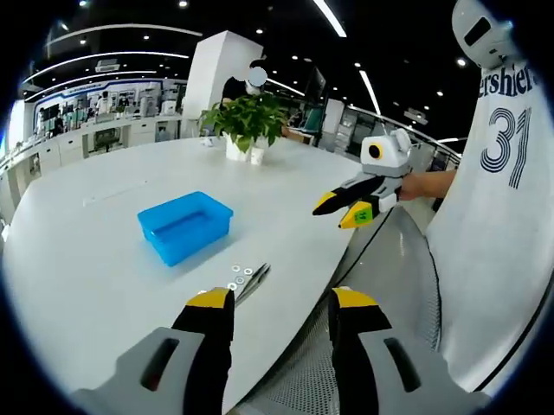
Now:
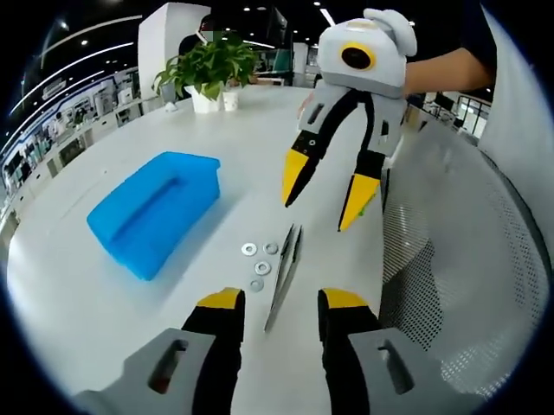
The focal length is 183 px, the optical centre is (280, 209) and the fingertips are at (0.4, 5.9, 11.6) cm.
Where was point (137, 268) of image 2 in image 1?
[168, 256]
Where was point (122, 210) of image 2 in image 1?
[162, 219]
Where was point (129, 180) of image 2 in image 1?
[171, 202]
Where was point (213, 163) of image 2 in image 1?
[228, 212]
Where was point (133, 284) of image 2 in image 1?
[158, 266]
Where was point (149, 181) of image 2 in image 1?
[183, 208]
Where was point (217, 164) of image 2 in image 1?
[231, 214]
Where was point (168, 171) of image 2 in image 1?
[198, 206]
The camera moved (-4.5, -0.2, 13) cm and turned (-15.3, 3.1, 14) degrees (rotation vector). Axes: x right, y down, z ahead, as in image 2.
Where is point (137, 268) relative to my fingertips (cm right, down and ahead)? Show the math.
In image 1: (168, 256)
Lens distortion: too large to triangulate
Depth ~ 12.4 cm
Right of the camera ~ -13.2 cm
Down from the camera ~ 5.5 cm
From the fingertips = (right, down, depth) - fingertips = (-13.2, 5.5, 12.4) - (0.4, 5.9, 11.6) = (-13.6, -0.4, 0.8) cm
If I closed now, would that point be between the fingertips? no
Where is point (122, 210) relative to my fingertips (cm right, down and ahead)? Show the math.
In image 1: (162, 219)
Lens distortion: too large to triangulate
Depth ~ 18.3 cm
Right of the camera ~ -21.8 cm
Down from the camera ~ 0.2 cm
From the fingertips = (right, down, depth) - fingertips = (-21.8, 0.2, 18.3) - (0.4, 5.9, 11.6) = (-22.2, -5.7, 6.7) cm
If I closed now, would that point be between the fingertips? no
